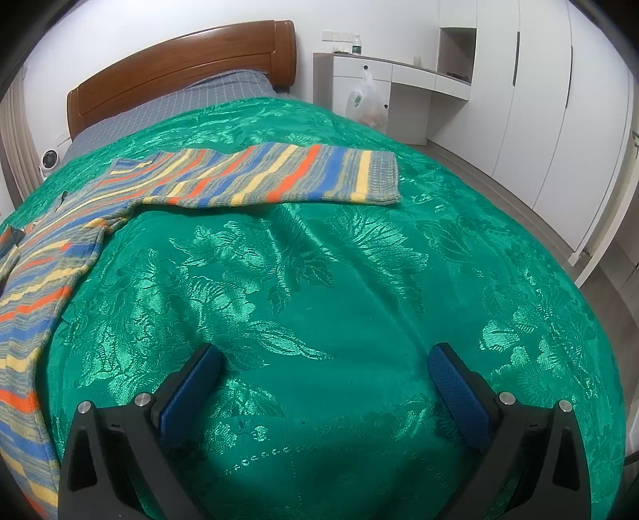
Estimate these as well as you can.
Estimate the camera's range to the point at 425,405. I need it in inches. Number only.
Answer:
3.3
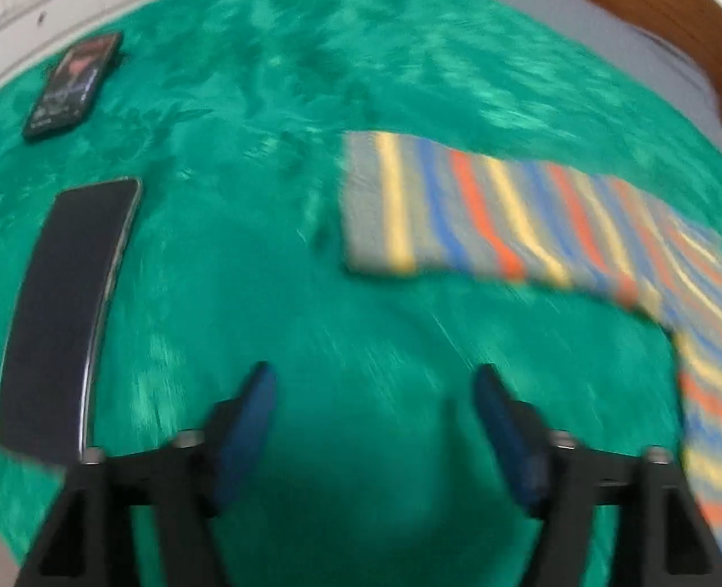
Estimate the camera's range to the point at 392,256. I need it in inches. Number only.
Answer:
6.2
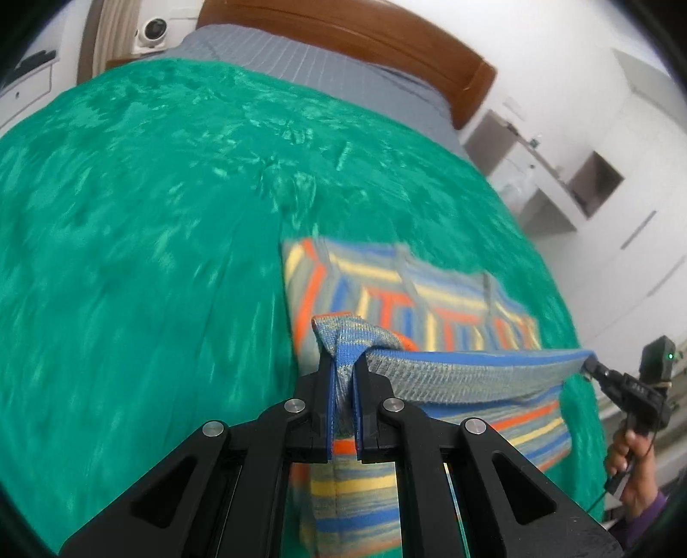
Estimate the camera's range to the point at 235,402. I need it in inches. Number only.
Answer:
5.8
